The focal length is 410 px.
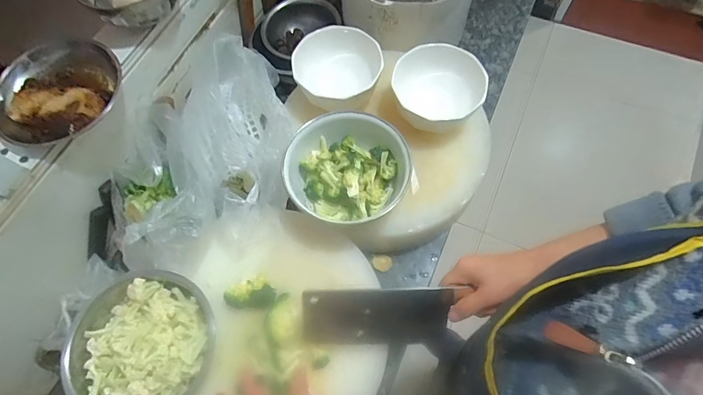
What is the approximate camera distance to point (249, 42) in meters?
0.878

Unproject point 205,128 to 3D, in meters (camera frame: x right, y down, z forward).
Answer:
(-0.227, -0.108, 0.631)

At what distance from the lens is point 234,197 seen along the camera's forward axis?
617 mm

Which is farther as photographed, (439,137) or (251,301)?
(439,137)

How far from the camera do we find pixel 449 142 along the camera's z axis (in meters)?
0.706

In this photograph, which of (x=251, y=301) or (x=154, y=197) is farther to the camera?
(x=154, y=197)

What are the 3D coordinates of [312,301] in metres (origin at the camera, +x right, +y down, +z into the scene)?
(-0.049, 0.129, 0.502)

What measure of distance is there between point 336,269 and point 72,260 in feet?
1.405

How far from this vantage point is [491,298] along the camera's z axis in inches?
18.36

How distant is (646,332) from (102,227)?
73.8 centimetres

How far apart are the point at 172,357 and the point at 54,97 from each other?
40.7 centimetres

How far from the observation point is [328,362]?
0.554 metres

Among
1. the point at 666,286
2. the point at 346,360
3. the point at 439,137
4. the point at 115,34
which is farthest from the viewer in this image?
the point at 439,137

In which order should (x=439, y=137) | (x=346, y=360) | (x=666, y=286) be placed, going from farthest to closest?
(x=439, y=137) → (x=346, y=360) → (x=666, y=286)

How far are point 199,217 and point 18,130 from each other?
27.4 cm

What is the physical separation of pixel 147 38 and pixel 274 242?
0.380 m

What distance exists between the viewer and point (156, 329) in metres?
0.519

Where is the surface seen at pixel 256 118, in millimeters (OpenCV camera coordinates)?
(-157, -130, 671)

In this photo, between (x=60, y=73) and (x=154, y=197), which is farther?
(x=154, y=197)

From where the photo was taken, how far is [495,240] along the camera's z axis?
1485 millimetres

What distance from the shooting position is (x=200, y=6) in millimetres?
723

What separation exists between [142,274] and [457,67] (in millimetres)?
591

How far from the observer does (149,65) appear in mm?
668
